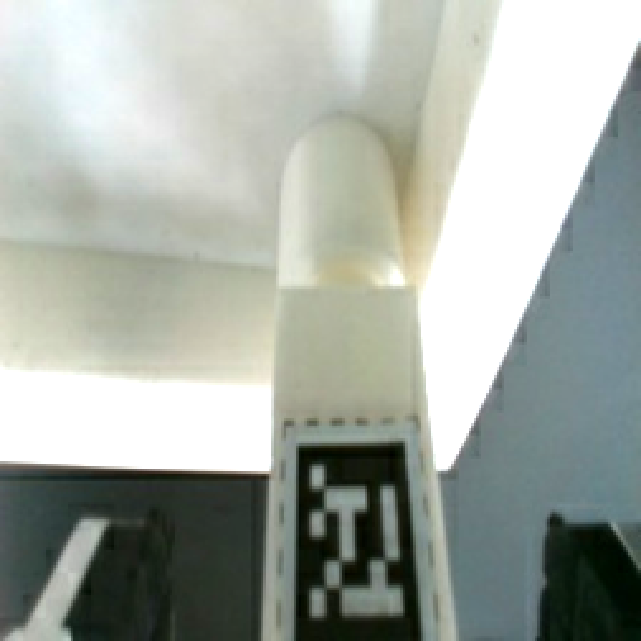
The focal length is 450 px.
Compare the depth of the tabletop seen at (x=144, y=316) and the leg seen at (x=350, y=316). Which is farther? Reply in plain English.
The tabletop lies farther out.

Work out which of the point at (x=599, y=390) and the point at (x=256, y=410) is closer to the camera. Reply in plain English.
The point at (x=256, y=410) sits closer.

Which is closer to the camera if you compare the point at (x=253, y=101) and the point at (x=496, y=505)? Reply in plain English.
The point at (x=253, y=101) sits closer.

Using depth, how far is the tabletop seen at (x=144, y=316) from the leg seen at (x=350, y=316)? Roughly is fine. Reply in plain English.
Straight line: 7 centimetres.

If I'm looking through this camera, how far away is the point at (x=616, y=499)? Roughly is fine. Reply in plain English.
Estimated at 24 centimetres.

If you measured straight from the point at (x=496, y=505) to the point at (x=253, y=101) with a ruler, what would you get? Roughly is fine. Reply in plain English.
My estimate is 18 centimetres.

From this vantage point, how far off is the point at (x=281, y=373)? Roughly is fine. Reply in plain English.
About 9 centimetres from the camera.

